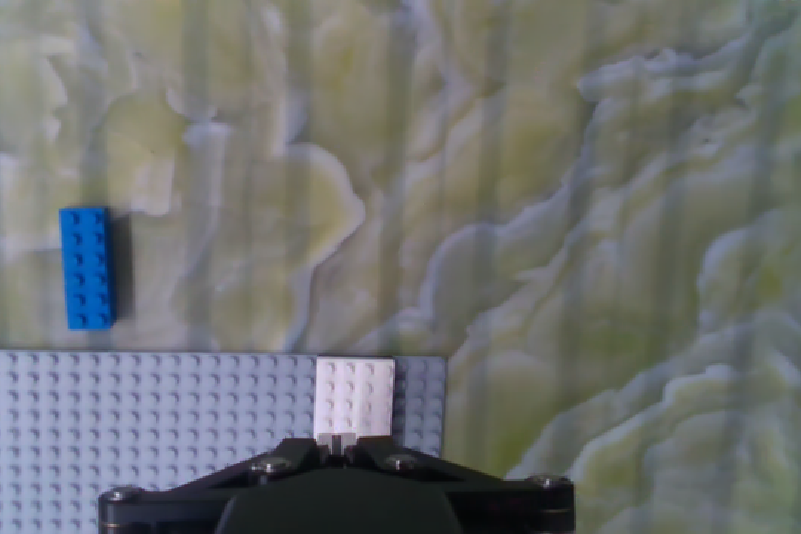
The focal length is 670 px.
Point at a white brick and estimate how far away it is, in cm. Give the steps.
Position in the image: (355, 396)
Endpoints: (316, 396), (392, 397)
Apparent size = √((392 − 316)² + (397 − 396)²) = 76 px
Physical size ≈ 3.2 cm
Depth = focal length × physical size ÷ apparent size = 670 × 3.2 ÷ 76 = 28.2 cm
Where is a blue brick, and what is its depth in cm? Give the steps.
Position in the image: (88, 267)
Endpoints: (85, 208), (92, 330)
Apparent size = √((92 − 85)² + (330 − 208)²) = 122 px
Physical size ≈ 4.7 cm
Depth = focal length × physical size ÷ apparent size = 670 × 4.7 ÷ 122 = 25.8 cm
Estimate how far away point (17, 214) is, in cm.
26.3
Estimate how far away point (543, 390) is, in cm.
29.5
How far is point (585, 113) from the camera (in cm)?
27.7
